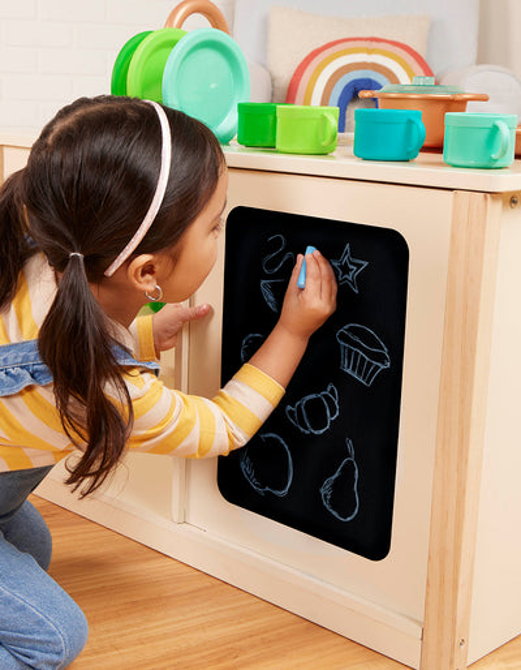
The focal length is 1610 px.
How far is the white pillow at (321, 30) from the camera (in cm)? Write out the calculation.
Endpoints: (267, 54), (426, 54)
True size ~ 33.6 cm
Size in pixels = 426 - 267 = 159 px
Distance = focal length * true size / size in pixels = 1610 * 33.6 / 159 = 340.2 cm
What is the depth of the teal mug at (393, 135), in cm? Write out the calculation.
Endpoints: (353, 135), (425, 135)
True size ~ 8.2 cm
Size in pixels = 425 - 353 = 72 px
Distance = focal length * true size / size in pixels = 1610 * 8.2 / 72 = 183.4 cm
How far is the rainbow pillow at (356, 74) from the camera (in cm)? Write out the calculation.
Endpoints: (286, 101), (430, 70)
True size ~ 30.3 cm
Size in pixels = sqrt((430 - 286)**2 + (101 - 70)**2) = 147 px
Distance = focal length * true size / size in pixels = 1610 * 30.3 / 147 = 331.9 cm
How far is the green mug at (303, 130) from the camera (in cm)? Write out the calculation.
Endpoints: (275, 130), (337, 130)
True size ~ 7.3 cm
Size in pixels = 337 - 275 = 62 px
Distance = focal length * true size / size in pixels = 1610 * 7.3 / 62 = 189.6 cm
